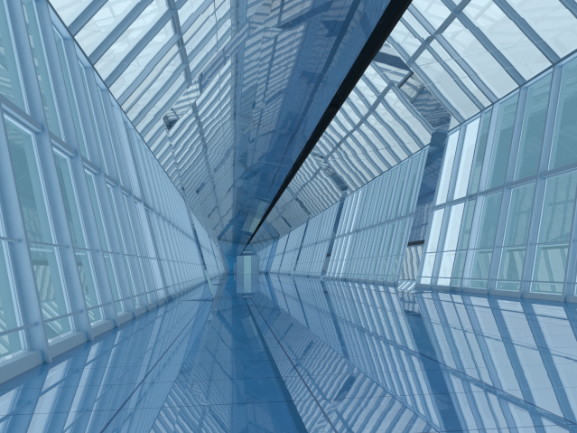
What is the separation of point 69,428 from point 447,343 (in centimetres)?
397

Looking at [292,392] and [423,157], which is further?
[423,157]

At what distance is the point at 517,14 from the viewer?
10.4 metres

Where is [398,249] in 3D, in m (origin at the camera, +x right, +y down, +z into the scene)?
(6.56, 1.83, 47.77)

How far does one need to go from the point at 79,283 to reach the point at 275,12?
3952mm

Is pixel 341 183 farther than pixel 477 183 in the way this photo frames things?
No

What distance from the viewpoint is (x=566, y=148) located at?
3487 centimetres

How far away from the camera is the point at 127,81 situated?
15819mm

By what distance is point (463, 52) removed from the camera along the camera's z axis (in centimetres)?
1232

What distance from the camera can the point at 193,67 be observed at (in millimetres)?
13588

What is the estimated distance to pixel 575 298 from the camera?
12894 mm

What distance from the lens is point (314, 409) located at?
4.18 meters

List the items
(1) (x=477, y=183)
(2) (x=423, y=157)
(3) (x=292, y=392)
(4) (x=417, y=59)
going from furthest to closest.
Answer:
(1) (x=477, y=183), (2) (x=423, y=157), (4) (x=417, y=59), (3) (x=292, y=392)

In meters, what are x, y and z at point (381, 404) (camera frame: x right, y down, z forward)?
(0.47, 0.89, 4.26)

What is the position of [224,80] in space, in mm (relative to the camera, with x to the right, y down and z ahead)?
(-1200, -2462, 14159)

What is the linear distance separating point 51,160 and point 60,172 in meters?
13.9

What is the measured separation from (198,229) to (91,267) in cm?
546

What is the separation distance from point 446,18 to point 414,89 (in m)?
4.97

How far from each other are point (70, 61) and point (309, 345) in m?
7.66

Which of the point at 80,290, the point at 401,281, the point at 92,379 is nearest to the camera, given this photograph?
the point at 92,379

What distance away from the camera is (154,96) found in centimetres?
1685

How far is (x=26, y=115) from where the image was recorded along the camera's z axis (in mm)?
8189

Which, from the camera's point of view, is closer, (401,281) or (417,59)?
(417,59)
